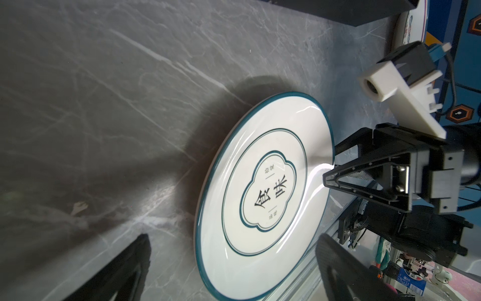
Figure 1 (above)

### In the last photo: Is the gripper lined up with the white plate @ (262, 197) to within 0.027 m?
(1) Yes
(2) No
(2)

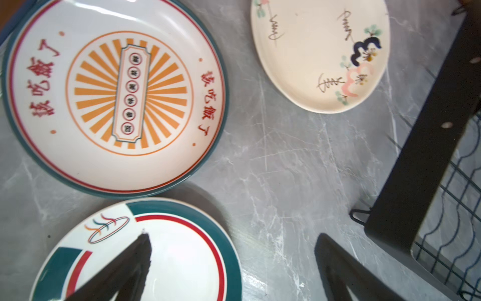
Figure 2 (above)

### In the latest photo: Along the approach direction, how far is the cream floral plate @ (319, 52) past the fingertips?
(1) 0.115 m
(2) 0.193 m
(2)

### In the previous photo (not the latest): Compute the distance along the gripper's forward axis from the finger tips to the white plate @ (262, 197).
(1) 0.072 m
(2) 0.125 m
(1)

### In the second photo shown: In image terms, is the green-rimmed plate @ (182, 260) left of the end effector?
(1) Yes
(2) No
(1)

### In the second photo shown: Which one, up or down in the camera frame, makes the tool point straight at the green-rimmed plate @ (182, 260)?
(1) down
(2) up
(1)

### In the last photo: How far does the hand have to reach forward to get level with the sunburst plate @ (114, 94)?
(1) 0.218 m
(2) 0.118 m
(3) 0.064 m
(2)

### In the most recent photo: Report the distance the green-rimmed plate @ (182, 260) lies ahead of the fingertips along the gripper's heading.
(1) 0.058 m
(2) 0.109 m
(1)

